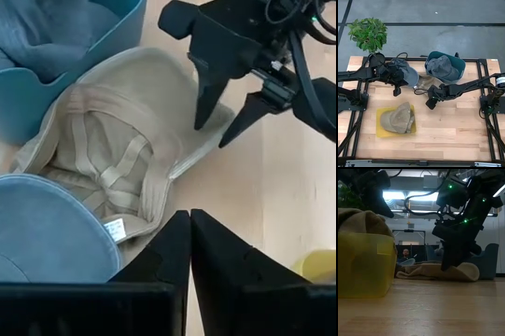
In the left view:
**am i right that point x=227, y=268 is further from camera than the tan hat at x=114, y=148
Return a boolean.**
false

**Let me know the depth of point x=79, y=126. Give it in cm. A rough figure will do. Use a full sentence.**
The camera sees point x=79, y=126 at a depth of 31 centimeters.

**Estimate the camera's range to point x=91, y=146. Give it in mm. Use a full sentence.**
The z-distance from the camera to point x=91, y=146 is 308 millimeters.

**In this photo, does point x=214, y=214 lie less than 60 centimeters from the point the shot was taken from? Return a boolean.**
true

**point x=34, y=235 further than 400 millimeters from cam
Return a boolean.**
false

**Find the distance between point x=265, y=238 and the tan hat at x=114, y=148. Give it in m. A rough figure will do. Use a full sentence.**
Taking depth into account, point x=265, y=238 and the tan hat at x=114, y=148 are 0.18 meters apart.

